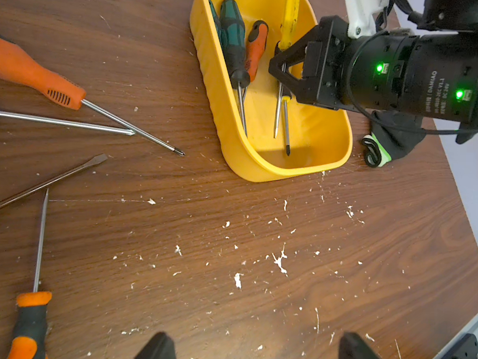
Relative to the gripper, is the big orange screwdriver located at column 3, row 58 on the right or the left in this photo?
A. left B. right
Answer: A
Which way in the frame, right or left, does the small orange screwdriver located at column 26, row 348 need to be nudged to align with the gripper?
A. right B. left
Answer: A
To land on the big orange screwdriver located at column 3, row 58, should the small orange screwdriver located at column 26, row 348 move up or down on screen?
A. down B. up
Answer: B
